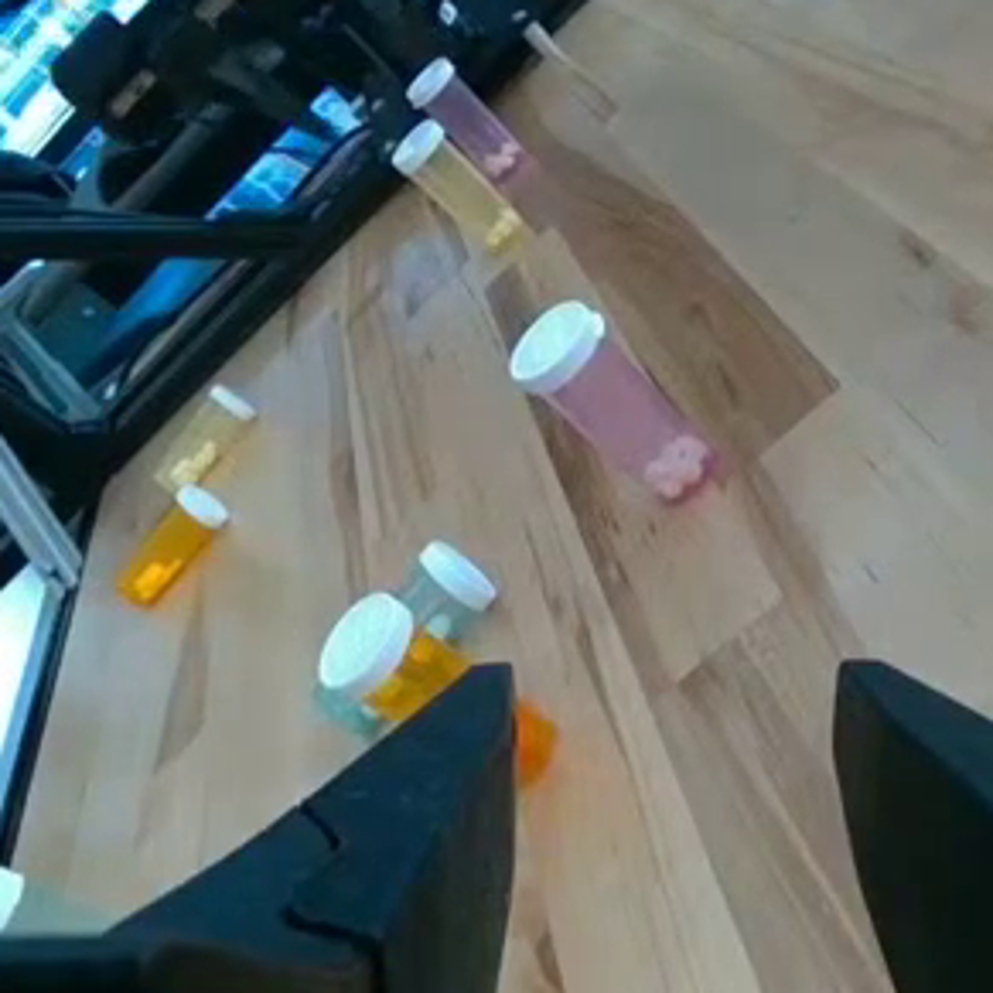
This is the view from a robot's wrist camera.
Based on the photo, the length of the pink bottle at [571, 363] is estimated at 2.7in.
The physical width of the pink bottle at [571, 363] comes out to 0.9in.
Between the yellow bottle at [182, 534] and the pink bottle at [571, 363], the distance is 13.2in.
